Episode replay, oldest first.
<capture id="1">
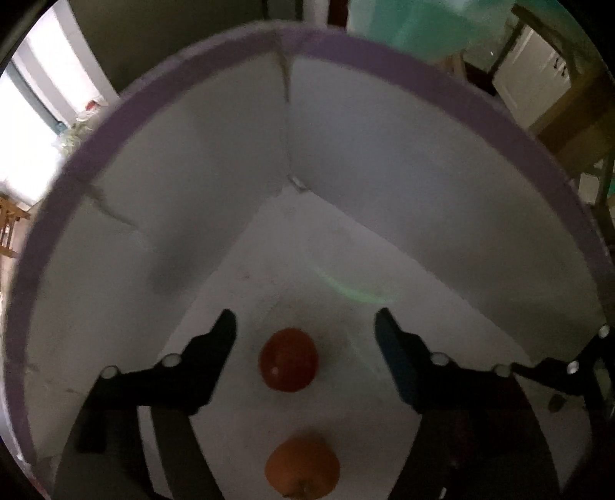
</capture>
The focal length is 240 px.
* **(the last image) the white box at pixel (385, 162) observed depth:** 0.10 meters
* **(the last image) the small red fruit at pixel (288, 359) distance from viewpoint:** 0.11 meters
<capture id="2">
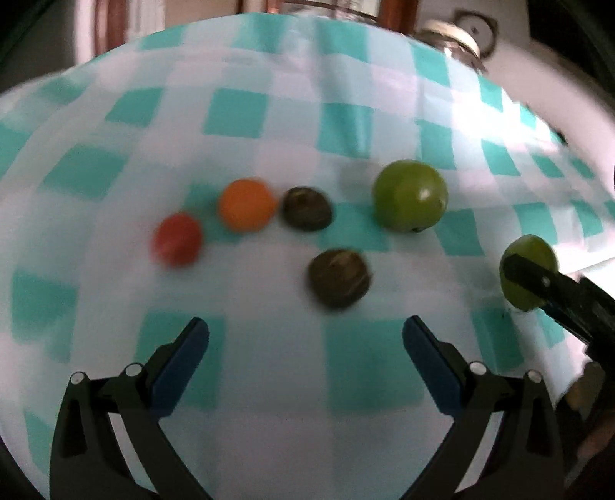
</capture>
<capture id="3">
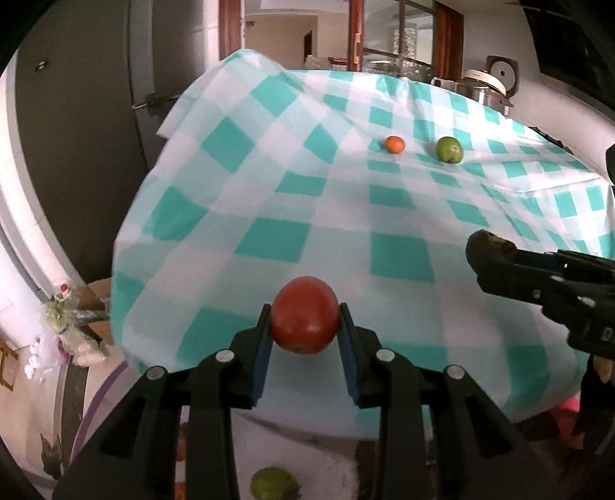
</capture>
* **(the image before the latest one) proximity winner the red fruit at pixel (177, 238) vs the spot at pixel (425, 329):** the spot at pixel (425, 329)
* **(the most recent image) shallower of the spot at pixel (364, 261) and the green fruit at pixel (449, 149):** the spot at pixel (364, 261)
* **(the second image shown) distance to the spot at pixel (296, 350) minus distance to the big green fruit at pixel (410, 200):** -0.04 meters
